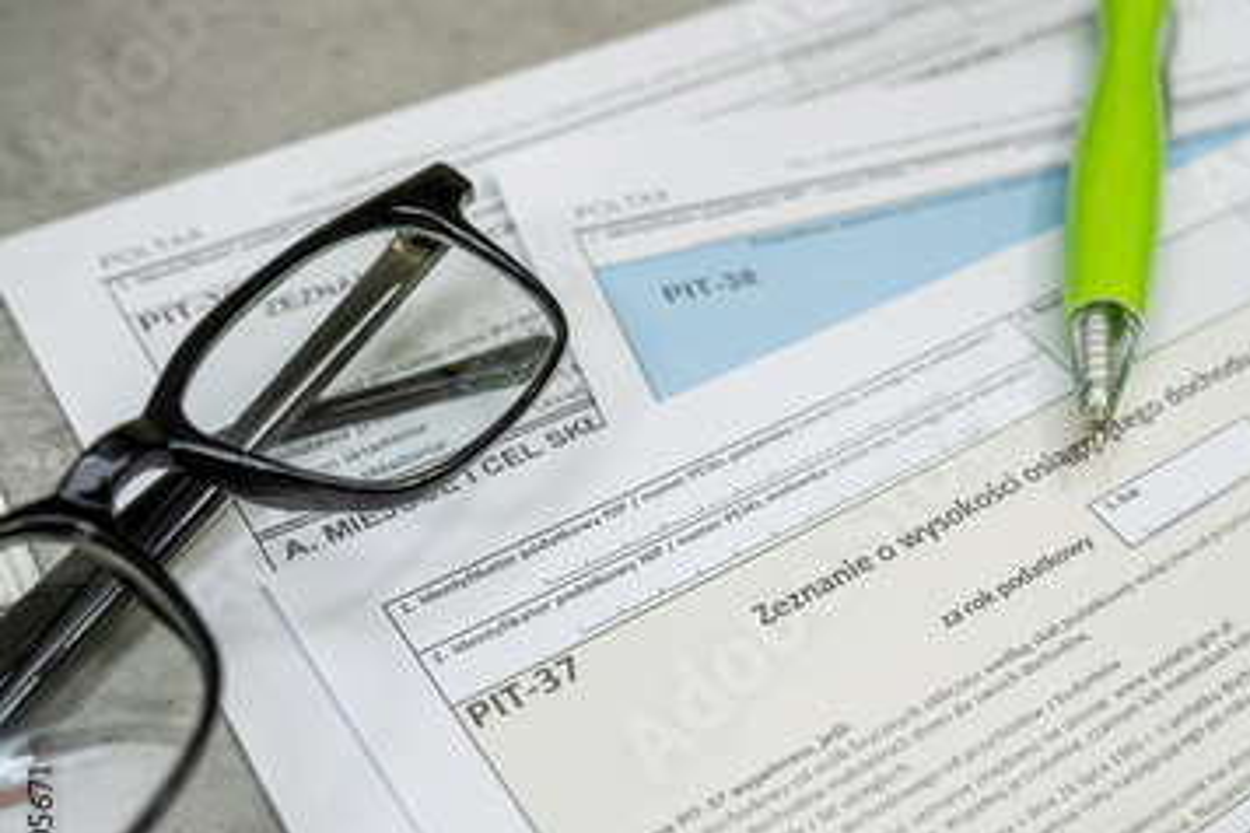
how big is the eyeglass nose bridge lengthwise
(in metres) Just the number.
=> 0.015
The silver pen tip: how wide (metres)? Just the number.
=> 0.008
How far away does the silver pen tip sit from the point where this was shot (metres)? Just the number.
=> 0.310
